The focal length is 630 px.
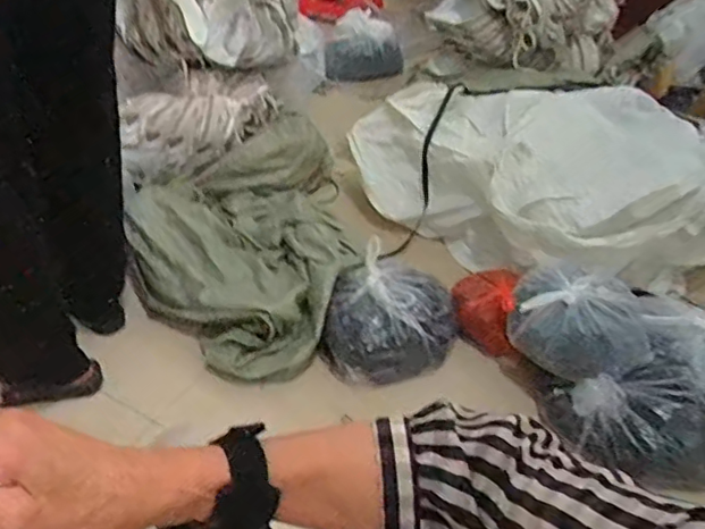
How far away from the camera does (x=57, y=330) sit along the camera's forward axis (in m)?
1.061

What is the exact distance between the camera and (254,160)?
152.0cm

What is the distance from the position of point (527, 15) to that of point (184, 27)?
2.709ft

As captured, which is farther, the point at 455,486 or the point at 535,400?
the point at 535,400

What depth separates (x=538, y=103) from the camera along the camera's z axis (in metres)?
1.317

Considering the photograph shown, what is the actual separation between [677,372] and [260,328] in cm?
73.1

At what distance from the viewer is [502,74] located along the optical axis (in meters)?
1.600

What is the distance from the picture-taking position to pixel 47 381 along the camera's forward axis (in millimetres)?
1065

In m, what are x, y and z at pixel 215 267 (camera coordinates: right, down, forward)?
(-0.273, 0.006, 1.270)

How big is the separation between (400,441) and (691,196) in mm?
1063

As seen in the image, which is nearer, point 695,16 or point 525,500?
point 525,500

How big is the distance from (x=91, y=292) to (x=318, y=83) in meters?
1.142

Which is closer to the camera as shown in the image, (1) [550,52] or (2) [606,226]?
(2) [606,226]

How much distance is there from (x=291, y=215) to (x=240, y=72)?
39.9cm

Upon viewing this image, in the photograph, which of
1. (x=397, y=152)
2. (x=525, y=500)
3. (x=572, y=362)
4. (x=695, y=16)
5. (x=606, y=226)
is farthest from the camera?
(x=695, y=16)

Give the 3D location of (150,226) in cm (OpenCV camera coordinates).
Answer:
(-40.5, -7.6, 128.1)

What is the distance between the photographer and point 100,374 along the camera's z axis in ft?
3.742

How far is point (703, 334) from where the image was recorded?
108.4cm

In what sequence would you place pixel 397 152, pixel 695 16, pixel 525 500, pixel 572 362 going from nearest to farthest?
pixel 525 500
pixel 572 362
pixel 397 152
pixel 695 16

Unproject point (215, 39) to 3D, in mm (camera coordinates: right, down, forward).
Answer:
(-351, -577, 1632)

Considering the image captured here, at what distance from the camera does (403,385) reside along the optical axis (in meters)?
1.153

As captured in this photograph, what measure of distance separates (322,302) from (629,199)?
2.088 ft

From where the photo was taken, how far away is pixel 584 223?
3.959 ft
